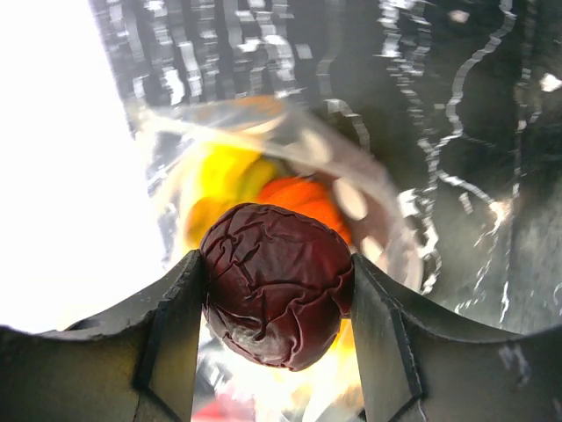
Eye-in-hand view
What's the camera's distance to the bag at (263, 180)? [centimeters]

about 24.7 cm

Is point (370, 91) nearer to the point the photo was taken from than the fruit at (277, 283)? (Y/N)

N

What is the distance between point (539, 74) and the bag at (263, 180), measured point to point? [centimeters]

about 16.4 cm

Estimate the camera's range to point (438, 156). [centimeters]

about 18.4 cm

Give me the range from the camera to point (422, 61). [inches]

about 6.8 in

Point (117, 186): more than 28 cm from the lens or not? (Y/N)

Y

